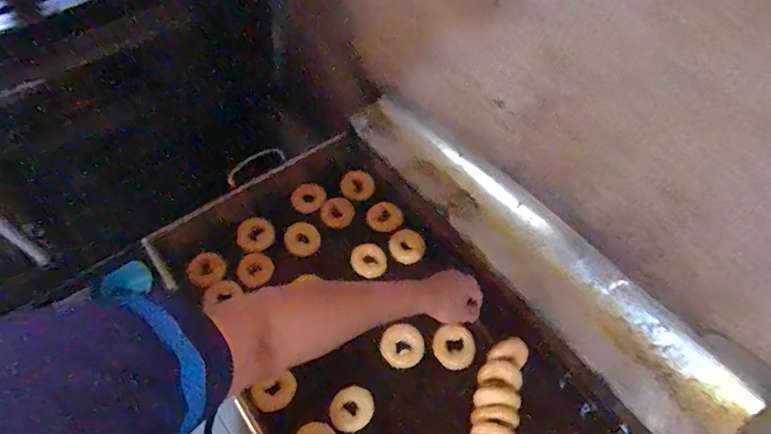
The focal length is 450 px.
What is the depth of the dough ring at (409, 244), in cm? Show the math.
Opposite edges: (388, 246), (426, 246)
Real size ≈ 7.9 cm
Size in the image = 426 - 388 = 38 px
Distance from the camera = focal length * real size / size in the image = 450 * 7.9 / 38 = 93.6 cm
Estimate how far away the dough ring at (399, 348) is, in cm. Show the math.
Opposite edges: (378, 346), (424, 346)
Real size ≈ 8.2 cm
Size in the image = 424 - 378 = 46 px
Distance from the camera = focal length * real size / size in the image = 450 * 8.2 / 46 = 80.2 cm
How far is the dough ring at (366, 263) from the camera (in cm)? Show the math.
Opposite edges: (350, 261), (387, 261)
Real size ≈ 7.4 cm
Size in the image = 387 - 350 = 37 px
Distance from the camera = focal length * real size / size in the image = 450 * 7.4 / 37 = 90.0 cm
